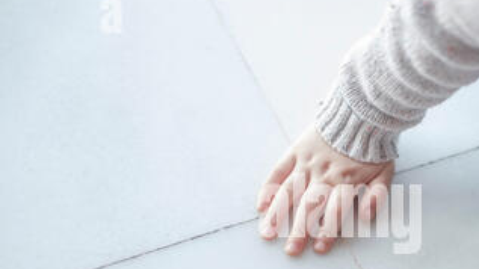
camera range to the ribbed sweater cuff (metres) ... 0.68
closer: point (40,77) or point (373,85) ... point (373,85)
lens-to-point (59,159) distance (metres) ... 0.72
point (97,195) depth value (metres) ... 0.71
